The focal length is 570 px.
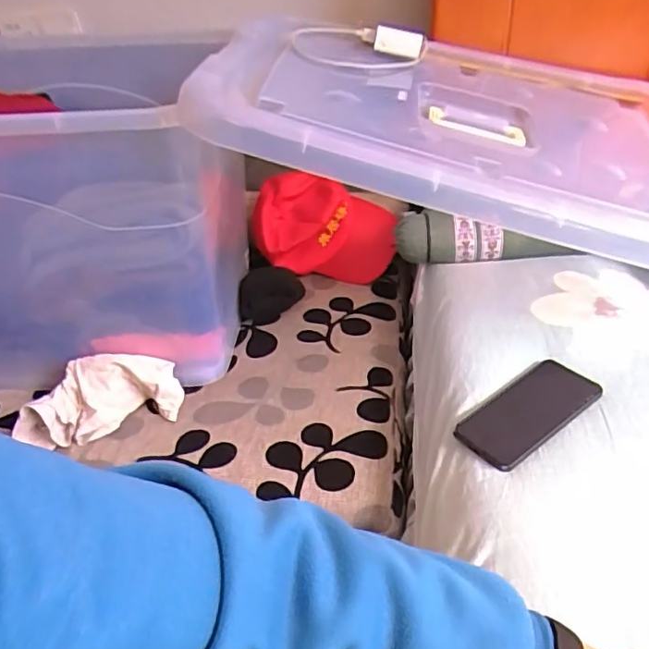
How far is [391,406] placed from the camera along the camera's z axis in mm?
805

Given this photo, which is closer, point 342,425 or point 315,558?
point 315,558

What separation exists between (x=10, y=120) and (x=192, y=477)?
45.8 centimetres

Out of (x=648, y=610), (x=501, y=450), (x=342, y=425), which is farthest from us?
(x=342, y=425)

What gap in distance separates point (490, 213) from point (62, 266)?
558mm

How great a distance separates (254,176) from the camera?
3.596 feet

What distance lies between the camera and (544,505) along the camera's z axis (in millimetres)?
531

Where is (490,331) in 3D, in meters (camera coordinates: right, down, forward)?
(0.214, 0.012, 0.738)

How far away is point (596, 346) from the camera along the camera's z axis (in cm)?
70.6

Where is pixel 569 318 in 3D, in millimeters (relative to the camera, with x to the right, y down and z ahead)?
(318, -5, 745)

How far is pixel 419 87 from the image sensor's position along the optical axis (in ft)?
2.607

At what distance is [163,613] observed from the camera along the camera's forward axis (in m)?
0.268

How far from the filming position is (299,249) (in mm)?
1048

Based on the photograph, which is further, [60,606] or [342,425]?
[342,425]

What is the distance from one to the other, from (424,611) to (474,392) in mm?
374

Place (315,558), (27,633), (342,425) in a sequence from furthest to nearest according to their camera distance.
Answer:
(342,425) > (315,558) > (27,633)

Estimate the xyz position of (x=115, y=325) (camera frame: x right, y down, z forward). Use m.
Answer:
(-0.299, 0.005, 0.821)

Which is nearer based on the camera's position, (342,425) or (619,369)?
(619,369)

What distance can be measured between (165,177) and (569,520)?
65.1cm

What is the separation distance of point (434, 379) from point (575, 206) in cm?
28.5

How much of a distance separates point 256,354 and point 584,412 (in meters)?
0.484

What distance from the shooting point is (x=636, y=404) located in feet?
2.071

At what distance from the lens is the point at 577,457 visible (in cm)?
57.8
